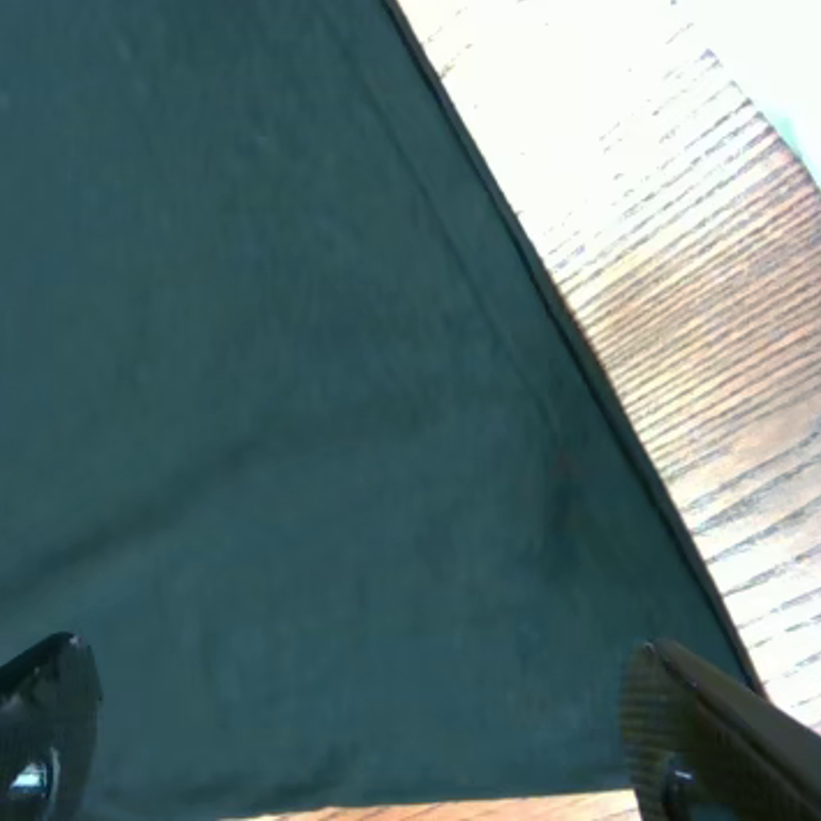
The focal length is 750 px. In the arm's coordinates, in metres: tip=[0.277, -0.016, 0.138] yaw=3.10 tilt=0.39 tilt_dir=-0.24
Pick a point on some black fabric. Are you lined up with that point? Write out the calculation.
Black fabric: pixel (109, 366)
Going straight down, the gripper lands at: (546, 362)
Error right in the picture ≈ -0.166 m
Error up in the picture ≈ -0.023 m
Picture right, in the arm's axes = (cos(yaw), sin(yaw)) = (cos(3.10), sin(3.10)) = (-0.999, 0.042)
Picture up, in the arm's axes = (-sin(yaw), cos(yaw)) = (-0.042, -0.999)
Move = error right × picture right + error up × picture up = -0.166 × (-0.999, 0.042) + (-0.023) × (-0.042, -0.999) = (0.167, 0.016) m
Goal = tip + move = (0.277, -0.016) + (0.167, 0.016) = (0.444, 0.000) m
Distance to move = √(0.167² + 0.016²) = 0.168 m
Lined up (within 0.02 m)? 0.168 ≥ 0.02, so no
